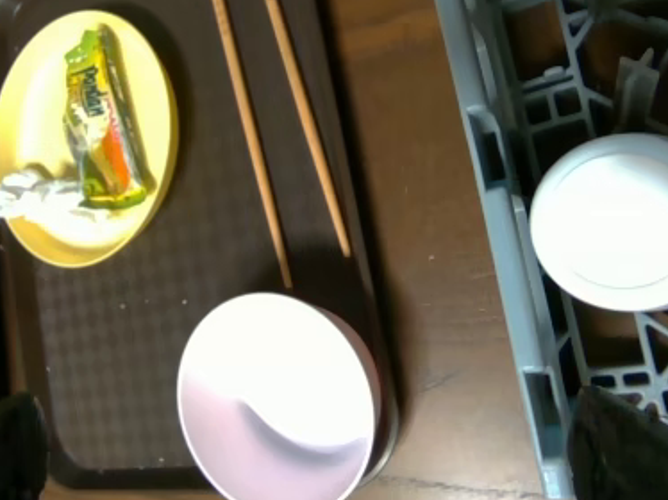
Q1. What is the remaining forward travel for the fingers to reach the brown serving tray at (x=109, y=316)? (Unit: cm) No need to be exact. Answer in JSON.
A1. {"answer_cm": 28}

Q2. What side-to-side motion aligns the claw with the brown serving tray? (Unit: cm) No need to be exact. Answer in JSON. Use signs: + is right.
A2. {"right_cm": -14}

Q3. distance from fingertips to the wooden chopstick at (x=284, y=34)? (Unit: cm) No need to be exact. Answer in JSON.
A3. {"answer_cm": 30}

